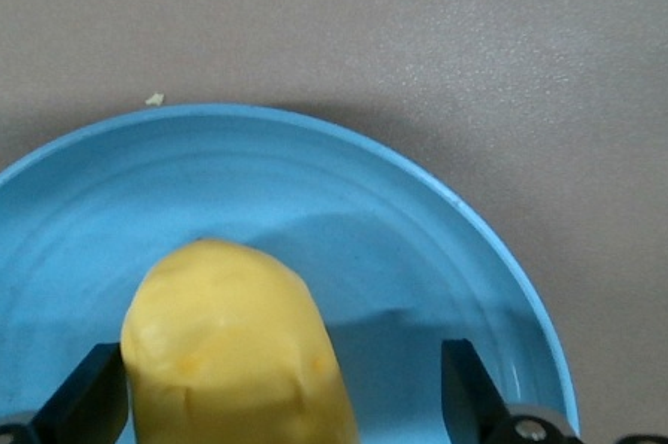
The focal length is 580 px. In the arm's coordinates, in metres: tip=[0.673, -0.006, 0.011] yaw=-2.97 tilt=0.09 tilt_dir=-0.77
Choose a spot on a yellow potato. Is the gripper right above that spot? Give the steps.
Yellow potato: at (245, 422)
Where the gripper would land: (284, 359)
Gap right in the image: about -0.006 m
Gap up in the image: about -0.002 m
Image right, in the arm's axes = (cos(yaw), sin(yaw)) = (cos(-2.97), sin(-2.97)) = (-0.985, -0.171)
Image up, in the arm's axes = (-sin(yaw), cos(yaw)) = (0.171, -0.985)
Move = gap right * image right + gap up * image up = -0.006 * (-0.985, -0.171) + (-0.002) * (0.171, -0.985) = (0.006, 0.003) m
Target = tip + move = (0.673, -0.006) + (0.006, 0.003) = (0.679, -0.003) m
Length of the move = sqrt(0.006^2 + 0.003^2) = 0.007 m
Lined up (within 0.02 m)? 0.007 < 0.02, so yes
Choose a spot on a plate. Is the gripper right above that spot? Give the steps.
Plate: at (32, 273)
Where the gripper would land: (284, 359)
Gap right in the image: about -0.077 m
Gap up in the image: about 0.024 m
Image right, in the arm's axes = (cos(yaw), sin(yaw)) = (cos(-2.97), sin(-2.97)) = (-0.985, -0.171)
Image up, in the arm's axes = (-sin(yaw), cos(yaw)) = (0.171, -0.985)
Move = gap right * image right + gap up * image up = -0.077 * (-0.985, -0.171) + 0.024 * (0.171, -0.985) = (0.080, -0.010) m
Target = tip + move = (0.673, -0.006) + (0.080, -0.010) = (0.753, -0.016) m
Length of the move = sqrt(0.080^2 + (-0.010)^2) = 0.081 m
Lined up (within 0.02 m)? 0.081 >= 0.02, so no
